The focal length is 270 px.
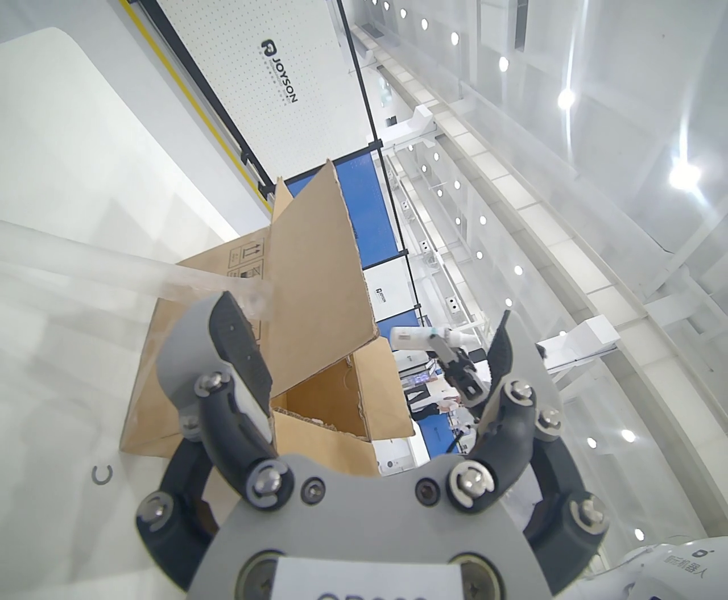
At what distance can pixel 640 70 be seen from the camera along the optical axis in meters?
2.92

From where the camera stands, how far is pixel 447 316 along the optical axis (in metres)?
6.89

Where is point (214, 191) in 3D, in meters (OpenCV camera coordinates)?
(-0.996, -0.695, 1.694)

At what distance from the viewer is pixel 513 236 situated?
18.361ft

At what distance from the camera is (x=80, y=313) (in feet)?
0.80

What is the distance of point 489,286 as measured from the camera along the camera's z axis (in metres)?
6.84

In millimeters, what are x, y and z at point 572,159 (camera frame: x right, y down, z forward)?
(3464, -2428, 4470)

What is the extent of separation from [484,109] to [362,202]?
16.457 feet

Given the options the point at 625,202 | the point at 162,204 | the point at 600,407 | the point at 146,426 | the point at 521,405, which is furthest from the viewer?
the point at 600,407

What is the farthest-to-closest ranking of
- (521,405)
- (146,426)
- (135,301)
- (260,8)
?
(260,8)
(135,301)
(146,426)
(521,405)

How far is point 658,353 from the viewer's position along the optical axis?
3742 mm

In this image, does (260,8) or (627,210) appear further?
(627,210)

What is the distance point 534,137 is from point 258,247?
20.701 feet

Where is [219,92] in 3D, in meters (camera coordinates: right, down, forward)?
(-1.069, -1.463, 1.823)

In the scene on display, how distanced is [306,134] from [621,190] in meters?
4.72

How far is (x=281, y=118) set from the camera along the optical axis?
2052 millimetres

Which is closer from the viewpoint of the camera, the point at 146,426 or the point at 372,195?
the point at 146,426

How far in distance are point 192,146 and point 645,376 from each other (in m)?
5.89

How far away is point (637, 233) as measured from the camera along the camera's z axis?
3868 mm

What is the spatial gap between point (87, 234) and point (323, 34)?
7.262ft

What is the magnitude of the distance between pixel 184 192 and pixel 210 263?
0.21 meters

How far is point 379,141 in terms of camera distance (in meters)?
2.33

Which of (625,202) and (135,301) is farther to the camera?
(625,202)
